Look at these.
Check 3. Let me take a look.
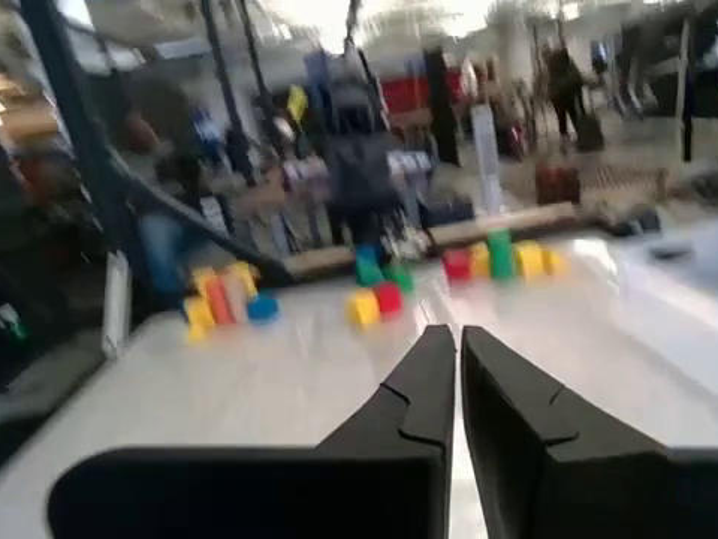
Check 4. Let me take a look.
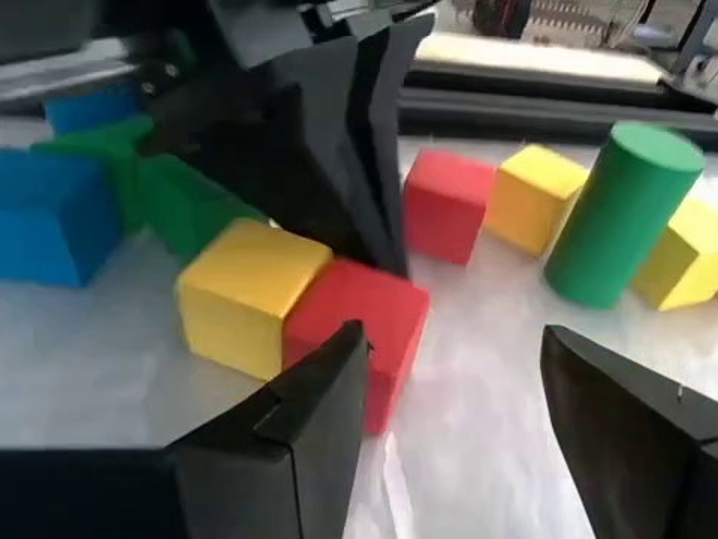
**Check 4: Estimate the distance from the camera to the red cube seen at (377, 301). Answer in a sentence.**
The picture puts the red cube seen at (377, 301) at a depth of 12.8 centimetres.

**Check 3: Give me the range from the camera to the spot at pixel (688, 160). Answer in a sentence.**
As far as I can tell, the spot at pixel (688, 160) is 385.0 centimetres from the camera.

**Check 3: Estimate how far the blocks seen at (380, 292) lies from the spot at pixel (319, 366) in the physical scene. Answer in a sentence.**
As the crow flies, the spot at pixel (319, 366) to the blocks seen at (380, 292) is 14.0 centimetres.

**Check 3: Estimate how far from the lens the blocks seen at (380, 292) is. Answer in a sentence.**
The distance from the camera to the blocks seen at (380, 292) is 61.3 centimetres.

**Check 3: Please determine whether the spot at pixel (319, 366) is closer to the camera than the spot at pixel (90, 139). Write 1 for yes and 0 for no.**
1

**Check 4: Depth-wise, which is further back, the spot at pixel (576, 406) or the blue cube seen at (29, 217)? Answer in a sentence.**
Depth comparison of the spot at pixel (576, 406) and the blue cube seen at (29, 217): the farther is the blue cube seen at (29, 217).

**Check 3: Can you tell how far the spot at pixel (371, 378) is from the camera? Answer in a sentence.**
In camera coordinates, the spot at pixel (371, 378) has a depth of 46.9 centimetres.

